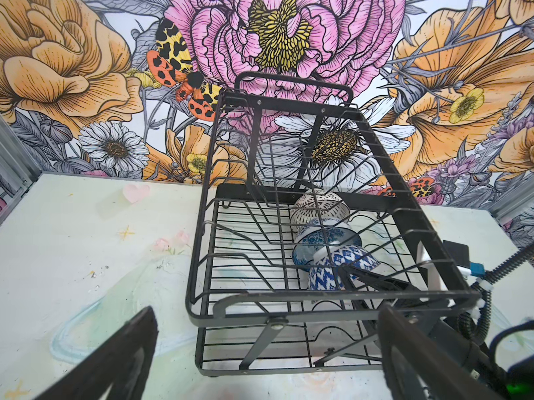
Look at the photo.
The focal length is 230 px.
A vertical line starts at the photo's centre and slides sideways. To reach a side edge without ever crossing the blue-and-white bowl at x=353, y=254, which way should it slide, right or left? left
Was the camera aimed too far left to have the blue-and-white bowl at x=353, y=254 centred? yes
